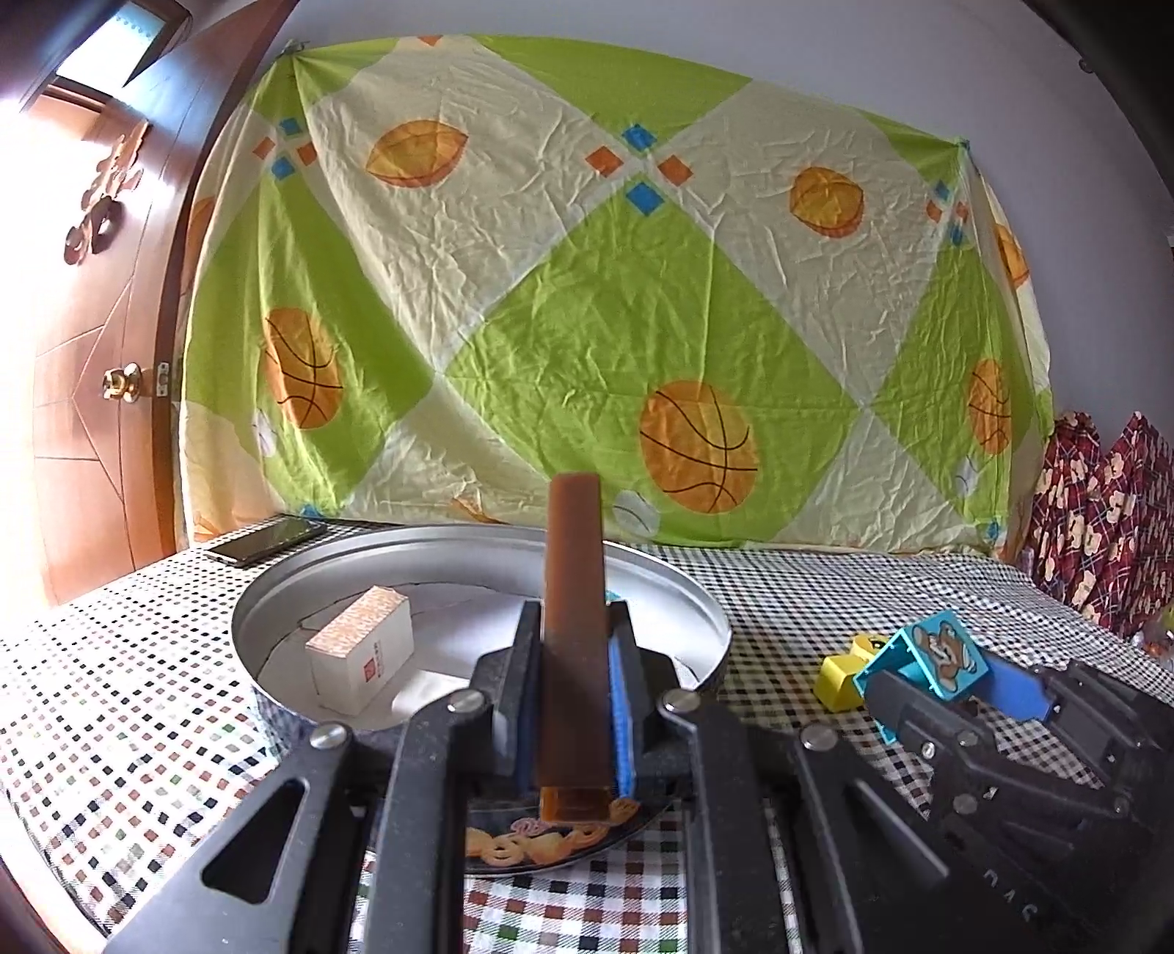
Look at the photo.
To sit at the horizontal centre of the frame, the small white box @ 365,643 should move right.
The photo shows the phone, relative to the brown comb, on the left.
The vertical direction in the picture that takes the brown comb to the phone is up.
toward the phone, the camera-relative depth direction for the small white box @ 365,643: farther
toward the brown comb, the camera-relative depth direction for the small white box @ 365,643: closer
